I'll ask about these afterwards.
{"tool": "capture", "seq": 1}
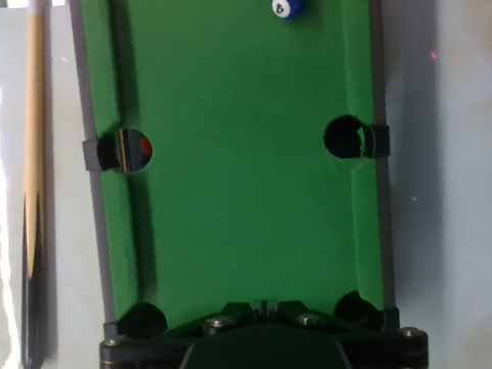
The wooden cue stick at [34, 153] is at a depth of 43.4 centimetres.
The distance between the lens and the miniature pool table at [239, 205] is 37.5 centimetres.
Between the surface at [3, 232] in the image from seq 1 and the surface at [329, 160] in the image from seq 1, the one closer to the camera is the surface at [329, 160] in the image from seq 1.
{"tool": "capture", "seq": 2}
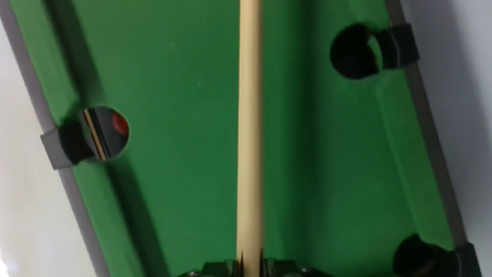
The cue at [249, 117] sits 18.5 centimetres from the camera.
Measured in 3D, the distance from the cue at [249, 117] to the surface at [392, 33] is 13.2 centimetres.
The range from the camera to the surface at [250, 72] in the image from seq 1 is 36.2 centimetres.
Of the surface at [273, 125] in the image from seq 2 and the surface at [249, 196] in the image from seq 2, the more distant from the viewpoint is the surface at [273, 125] in the image from seq 2.
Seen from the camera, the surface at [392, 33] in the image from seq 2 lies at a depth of 26.9 centimetres.
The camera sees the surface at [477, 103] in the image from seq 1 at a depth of 40.8 centimetres.
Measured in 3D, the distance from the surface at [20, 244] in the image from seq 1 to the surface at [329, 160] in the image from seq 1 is 30.0 centimetres.
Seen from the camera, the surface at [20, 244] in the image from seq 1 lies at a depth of 45.1 centimetres.
